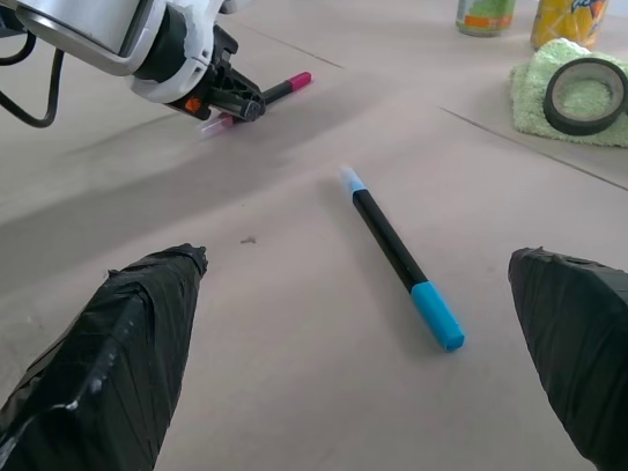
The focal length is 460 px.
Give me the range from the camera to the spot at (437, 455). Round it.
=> 16 centimetres.
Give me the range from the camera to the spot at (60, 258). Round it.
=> 24 centimetres.
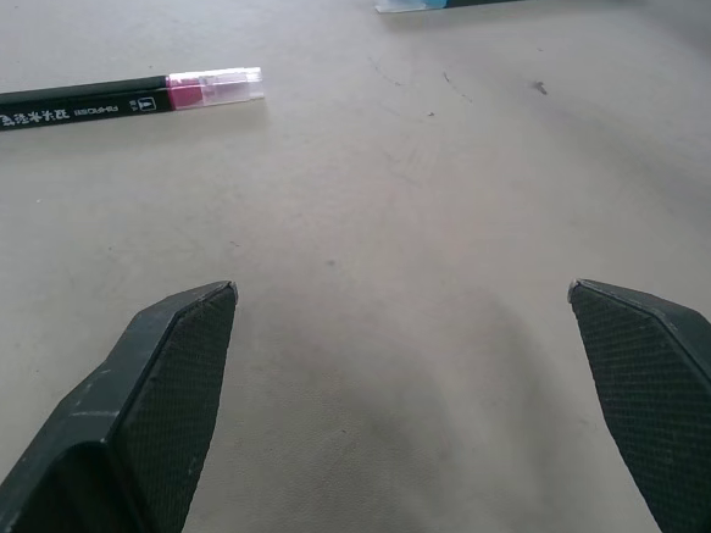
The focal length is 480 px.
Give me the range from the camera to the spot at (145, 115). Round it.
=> 16 centimetres.
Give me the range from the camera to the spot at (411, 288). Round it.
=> 13 centimetres.
